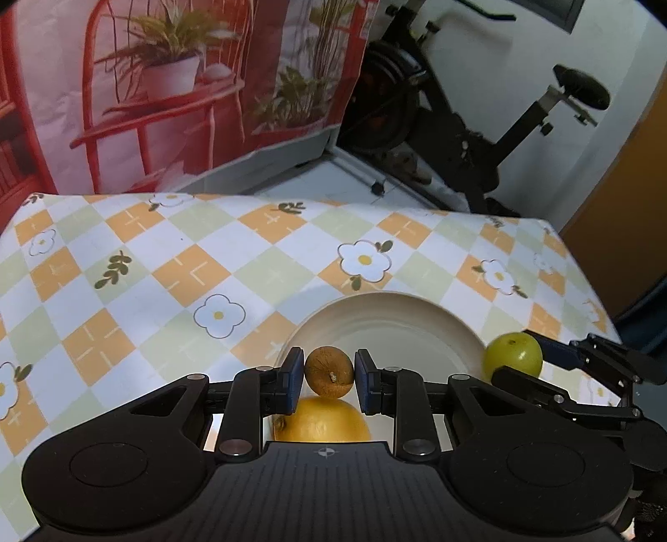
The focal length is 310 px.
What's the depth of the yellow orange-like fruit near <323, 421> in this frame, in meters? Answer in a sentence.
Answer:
In camera coordinates, the yellow orange-like fruit near <323, 421> has a depth of 0.159 meters.
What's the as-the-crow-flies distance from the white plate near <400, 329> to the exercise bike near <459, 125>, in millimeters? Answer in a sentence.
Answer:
Measured point to point, the white plate near <400, 329> and the exercise bike near <459, 125> are 890 millimeters apart.
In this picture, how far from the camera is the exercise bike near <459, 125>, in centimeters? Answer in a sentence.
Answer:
Seen from the camera, the exercise bike near <459, 125> lies at a depth of 85.9 centimeters.
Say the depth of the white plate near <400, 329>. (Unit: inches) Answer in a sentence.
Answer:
The z-distance from the camera to the white plate near <400, 329> is 10.4 inches.
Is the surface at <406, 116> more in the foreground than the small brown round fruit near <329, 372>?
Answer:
Nope
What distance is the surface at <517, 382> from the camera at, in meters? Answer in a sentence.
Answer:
Relative to the camera, the surface at <517, 382> sits at a depth of 0.162 meters.
